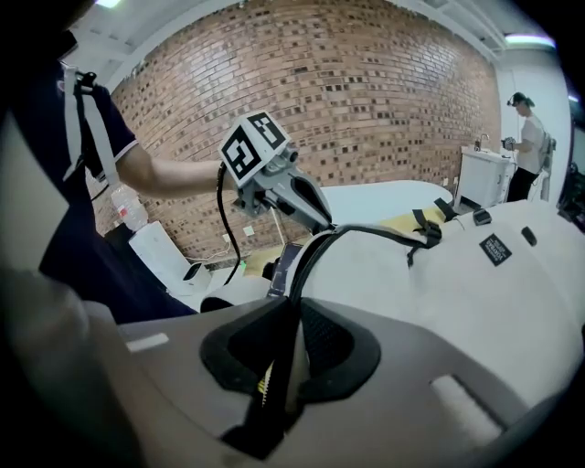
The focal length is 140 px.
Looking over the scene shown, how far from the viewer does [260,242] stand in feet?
4.449

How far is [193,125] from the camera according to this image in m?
0.739

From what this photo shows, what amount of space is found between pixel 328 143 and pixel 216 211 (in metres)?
1.098

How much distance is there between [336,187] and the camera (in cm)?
110.7

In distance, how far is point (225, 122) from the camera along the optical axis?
0.768 meters

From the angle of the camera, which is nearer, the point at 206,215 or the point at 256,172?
the point at 256,172

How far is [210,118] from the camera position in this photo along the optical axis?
0.736m

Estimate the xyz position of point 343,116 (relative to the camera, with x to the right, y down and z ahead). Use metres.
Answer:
(0.345, -0.828, 0.804)

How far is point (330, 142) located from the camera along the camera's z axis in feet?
2.974

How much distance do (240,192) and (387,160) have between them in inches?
51.09

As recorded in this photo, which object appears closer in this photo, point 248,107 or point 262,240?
point 248,107

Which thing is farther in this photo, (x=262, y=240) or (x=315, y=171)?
(x=262, y=240)

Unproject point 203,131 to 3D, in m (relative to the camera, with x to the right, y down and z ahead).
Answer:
(-0.686, -0.737, 0.776)

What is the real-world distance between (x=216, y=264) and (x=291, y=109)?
5.326ft

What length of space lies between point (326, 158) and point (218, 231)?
118.4cm

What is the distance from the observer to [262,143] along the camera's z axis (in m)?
0.141

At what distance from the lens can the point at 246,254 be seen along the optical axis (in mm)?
1394

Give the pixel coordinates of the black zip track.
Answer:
(366, 230)
